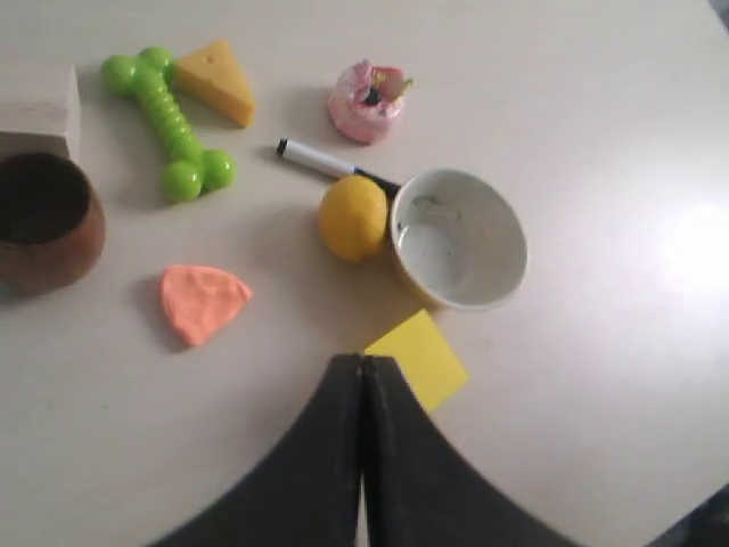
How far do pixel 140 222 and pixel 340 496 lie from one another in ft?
1.31

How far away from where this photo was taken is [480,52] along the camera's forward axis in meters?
0.64

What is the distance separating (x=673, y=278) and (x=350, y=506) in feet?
2.07

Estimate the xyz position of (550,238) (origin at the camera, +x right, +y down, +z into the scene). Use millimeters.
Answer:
(189, -9, 566)

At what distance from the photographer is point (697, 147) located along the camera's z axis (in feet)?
2.32

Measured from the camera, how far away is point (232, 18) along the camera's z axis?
0.54 m

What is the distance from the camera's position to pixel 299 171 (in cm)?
49.4

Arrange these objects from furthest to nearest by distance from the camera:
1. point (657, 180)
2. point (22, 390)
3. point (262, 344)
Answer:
point (657, 180)
point (262, 344)
point (22, 390)

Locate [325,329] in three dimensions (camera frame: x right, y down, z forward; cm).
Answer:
(-3.0, 6.5, 44.5)

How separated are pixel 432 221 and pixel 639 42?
46.9cm

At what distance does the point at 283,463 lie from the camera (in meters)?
0.08

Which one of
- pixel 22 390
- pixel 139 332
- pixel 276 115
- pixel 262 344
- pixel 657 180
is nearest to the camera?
pixel 22 390

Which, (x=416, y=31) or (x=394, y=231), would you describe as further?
(x=416, y=31)

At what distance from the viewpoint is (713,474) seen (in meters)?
0.52

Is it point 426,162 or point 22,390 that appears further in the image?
point 426,162

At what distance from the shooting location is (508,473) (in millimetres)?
451

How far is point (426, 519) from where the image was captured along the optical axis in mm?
63

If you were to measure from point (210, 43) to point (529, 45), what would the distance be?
0.39 metres

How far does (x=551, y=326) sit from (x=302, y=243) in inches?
9.64

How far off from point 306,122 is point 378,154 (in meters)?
0.07

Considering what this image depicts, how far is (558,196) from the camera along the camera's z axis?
592 millimetres

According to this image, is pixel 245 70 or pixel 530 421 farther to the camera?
pixel 245 70

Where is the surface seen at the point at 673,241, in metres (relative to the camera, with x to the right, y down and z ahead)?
(0.344, -0.008, 0.626)
